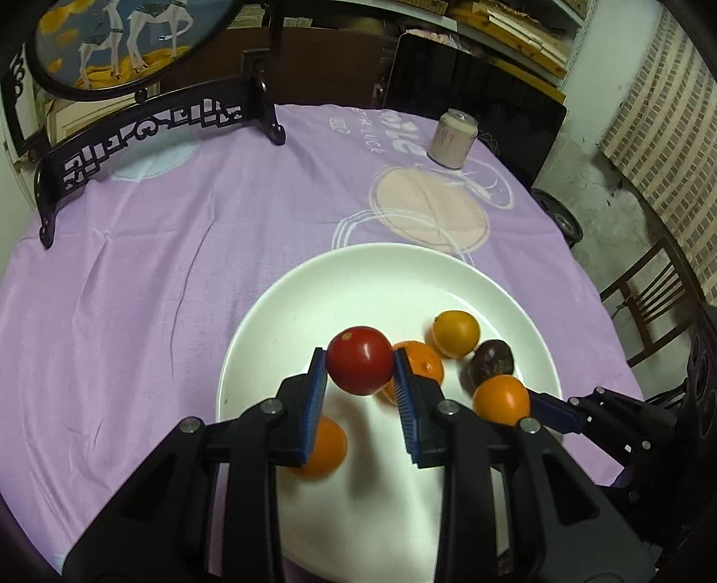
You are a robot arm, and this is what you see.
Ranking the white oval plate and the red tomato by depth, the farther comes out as the white oval plate.
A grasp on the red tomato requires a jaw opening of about 1.1 inches.
